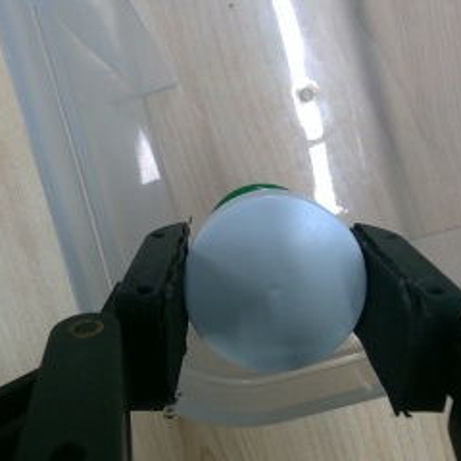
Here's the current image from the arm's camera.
Q1. From this photo, how wide is the white bottle @ <273, 292>, in cm?
A1. 3.7 centimetres

Q2. Give me the range from the camera to the white bottle @ <273, 292>. (Unit: cm)
A2. 8.5 centimetres

